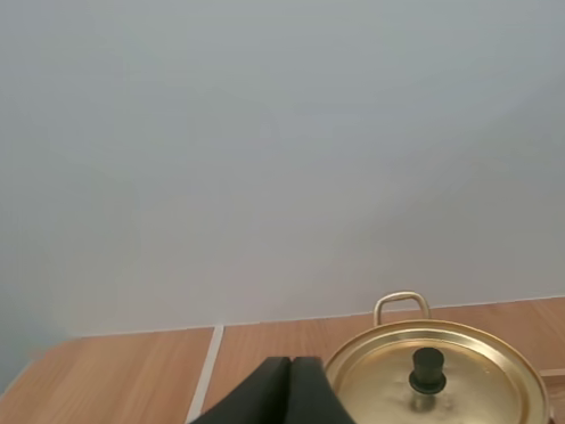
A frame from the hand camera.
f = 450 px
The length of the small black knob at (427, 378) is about 3.4 centimeters.
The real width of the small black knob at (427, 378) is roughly 2.1 centimeters.
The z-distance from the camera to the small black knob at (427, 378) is 32.6 centimeters.
